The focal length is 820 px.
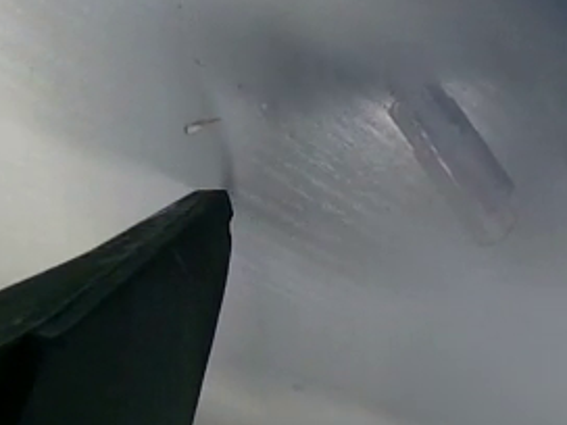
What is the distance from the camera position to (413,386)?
193mm

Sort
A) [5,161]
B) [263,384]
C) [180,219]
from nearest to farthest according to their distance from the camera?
[180,219] → [5,161] → [263,384]

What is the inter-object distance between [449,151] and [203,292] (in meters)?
0.051

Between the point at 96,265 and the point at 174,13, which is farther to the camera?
the point at 174,13

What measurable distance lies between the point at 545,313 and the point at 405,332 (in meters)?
0.031

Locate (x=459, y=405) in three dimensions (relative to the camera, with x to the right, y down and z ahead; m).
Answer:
(0.042, 0.046, 0.195)

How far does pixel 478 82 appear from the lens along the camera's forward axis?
0.141 m

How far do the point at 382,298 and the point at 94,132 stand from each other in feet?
0.220

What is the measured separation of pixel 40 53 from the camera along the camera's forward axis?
146 mm

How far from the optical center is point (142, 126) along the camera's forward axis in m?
0.153

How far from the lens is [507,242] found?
0.163 meters

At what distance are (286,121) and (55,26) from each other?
0.137 feet

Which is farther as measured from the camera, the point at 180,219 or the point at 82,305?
the point at 180,219

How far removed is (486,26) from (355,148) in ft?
0.112

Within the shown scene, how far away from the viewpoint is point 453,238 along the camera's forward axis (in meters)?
0.164

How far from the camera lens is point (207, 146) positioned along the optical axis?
155mm

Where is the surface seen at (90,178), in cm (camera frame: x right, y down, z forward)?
(-3.5, -0.7, 16.2)

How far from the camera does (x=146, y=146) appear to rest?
0.156 metres

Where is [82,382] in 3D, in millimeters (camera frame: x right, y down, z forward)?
(-21, 18, 98)

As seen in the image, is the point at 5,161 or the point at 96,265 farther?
the point at 5,161

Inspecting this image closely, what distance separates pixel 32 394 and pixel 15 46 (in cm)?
7.8

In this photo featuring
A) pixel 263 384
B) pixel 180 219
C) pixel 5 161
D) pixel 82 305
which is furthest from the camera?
pixel 263 384

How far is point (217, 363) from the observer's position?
0.192m
